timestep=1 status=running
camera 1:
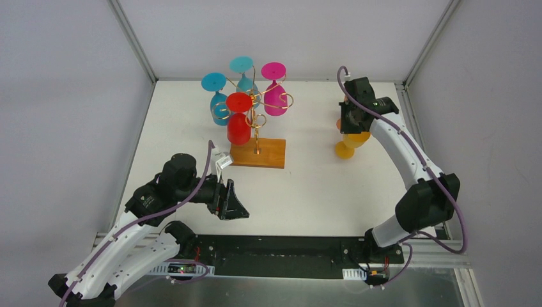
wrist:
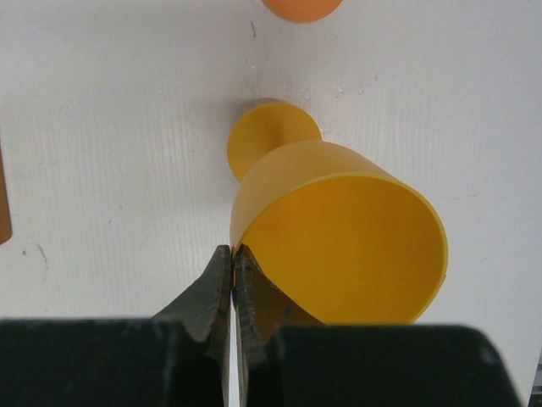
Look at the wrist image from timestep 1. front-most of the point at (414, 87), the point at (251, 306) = the point at (251, 306)
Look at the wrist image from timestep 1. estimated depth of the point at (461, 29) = 302 millimetres
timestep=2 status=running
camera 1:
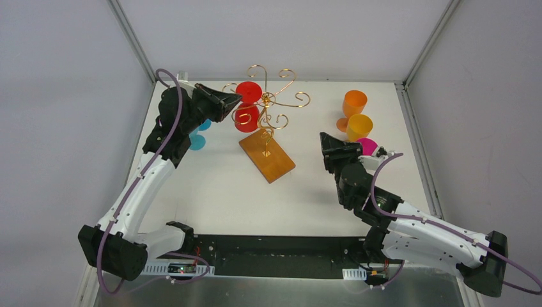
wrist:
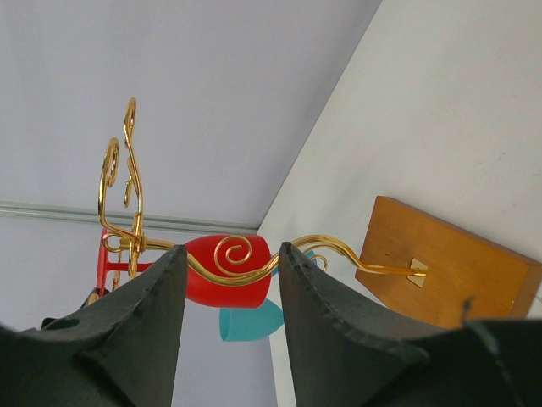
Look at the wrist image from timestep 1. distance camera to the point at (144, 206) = 311 millimetres
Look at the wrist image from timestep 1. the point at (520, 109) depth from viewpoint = 325 millimetres
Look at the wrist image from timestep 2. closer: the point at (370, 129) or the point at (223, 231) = the point at (370, 129)
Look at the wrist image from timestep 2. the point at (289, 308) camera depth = 120 millimetres
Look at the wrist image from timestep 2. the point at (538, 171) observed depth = 325 millimetres
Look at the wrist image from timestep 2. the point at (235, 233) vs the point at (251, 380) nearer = the point at (251, 380)
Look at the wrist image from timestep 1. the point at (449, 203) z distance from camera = 342 millimetres
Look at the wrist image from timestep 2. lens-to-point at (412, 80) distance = 488 millimetres
